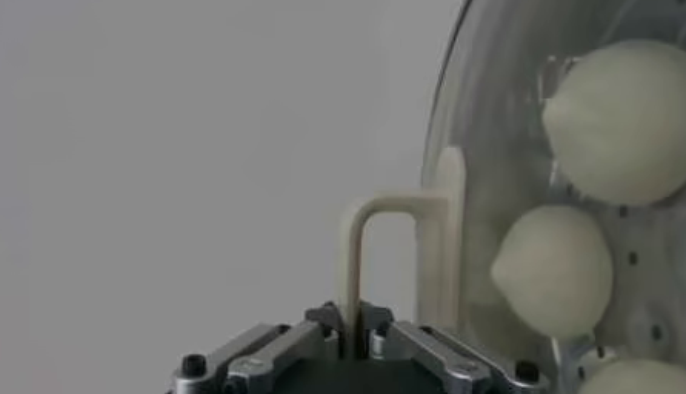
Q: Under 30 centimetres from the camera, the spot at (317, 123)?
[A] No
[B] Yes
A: A
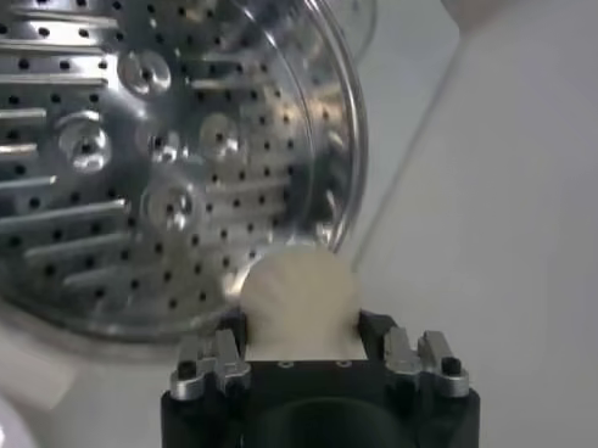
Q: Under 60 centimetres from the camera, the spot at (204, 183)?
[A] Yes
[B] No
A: A
